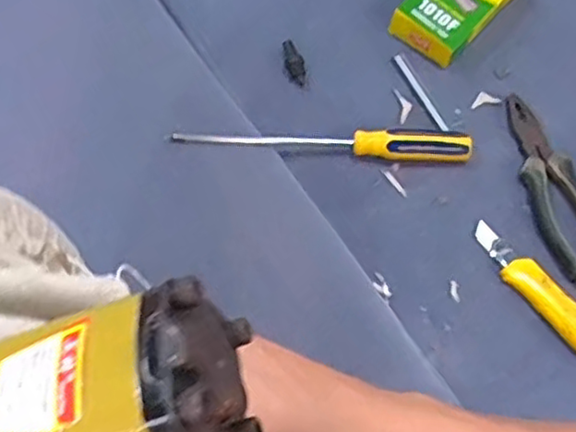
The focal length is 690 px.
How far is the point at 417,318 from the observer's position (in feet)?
2.06

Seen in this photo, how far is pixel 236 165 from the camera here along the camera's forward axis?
2.173 feet

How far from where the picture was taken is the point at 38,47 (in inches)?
28.48

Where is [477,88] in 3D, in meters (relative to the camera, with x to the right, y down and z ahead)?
(0.200, -0.135, 0.720)

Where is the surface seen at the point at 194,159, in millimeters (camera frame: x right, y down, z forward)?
(-91, -55, 670)

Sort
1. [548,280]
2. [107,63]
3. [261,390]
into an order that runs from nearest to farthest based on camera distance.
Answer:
[261,390], [548,280], [107,63]

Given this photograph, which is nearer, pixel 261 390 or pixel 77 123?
pixel 261 390

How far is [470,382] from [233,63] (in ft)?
1.31

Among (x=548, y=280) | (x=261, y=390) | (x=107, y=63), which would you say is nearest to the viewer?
(x=261, y=390)

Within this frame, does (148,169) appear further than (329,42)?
No

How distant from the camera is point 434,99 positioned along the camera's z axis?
70.6 cm

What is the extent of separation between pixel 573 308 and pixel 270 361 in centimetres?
46.9

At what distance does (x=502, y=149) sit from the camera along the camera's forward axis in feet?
2.22

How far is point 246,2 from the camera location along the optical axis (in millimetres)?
780

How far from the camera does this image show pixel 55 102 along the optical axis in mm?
696

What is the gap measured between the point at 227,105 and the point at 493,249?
0.986 feet

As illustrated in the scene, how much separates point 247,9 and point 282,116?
0.16 metres

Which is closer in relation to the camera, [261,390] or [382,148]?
[261,390]

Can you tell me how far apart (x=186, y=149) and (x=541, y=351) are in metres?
0.38

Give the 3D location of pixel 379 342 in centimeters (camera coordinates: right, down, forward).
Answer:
(8.4, 11.6, 62.4)

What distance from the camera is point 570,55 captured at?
73.2cm

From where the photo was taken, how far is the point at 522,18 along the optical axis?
2.425ft

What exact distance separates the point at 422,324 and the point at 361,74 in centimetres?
26.9
